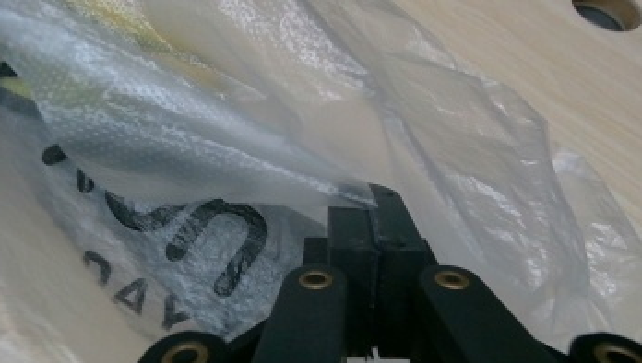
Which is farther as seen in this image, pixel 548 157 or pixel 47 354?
pixel 548 157

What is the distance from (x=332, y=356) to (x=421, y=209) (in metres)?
0.132

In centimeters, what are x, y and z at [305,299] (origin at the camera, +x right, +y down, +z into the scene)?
(-0.3, 2.0, 6.8)

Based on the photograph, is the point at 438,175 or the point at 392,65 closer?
the point at 438,175

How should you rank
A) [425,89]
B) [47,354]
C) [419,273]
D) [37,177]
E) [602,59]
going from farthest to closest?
[602,59] → [425,89] → [37,177] → [47,354] → [419,273]

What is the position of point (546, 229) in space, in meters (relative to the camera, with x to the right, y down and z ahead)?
(0.104, 0.022, 0.182)

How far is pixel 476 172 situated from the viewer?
7.71 inches

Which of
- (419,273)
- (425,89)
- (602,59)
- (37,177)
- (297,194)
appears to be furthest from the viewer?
(602,59)

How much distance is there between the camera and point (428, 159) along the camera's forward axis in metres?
0.193

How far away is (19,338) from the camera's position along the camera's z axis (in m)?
0.159

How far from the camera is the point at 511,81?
24.1 cm

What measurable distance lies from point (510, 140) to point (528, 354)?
6.99 inches

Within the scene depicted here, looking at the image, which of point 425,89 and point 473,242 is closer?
point 473,242

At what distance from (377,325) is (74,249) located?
15.5 centimetres

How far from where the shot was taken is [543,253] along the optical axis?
177 millimetres

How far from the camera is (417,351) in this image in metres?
0.075

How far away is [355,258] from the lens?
80 millimetres

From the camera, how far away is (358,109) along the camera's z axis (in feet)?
0.618

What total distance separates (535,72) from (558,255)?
0.124m

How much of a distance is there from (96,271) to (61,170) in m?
0.053

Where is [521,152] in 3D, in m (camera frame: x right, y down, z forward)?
(0.104, -0.015, 0.206)

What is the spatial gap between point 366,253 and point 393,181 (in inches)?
4.29

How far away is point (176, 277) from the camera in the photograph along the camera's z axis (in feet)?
0.544
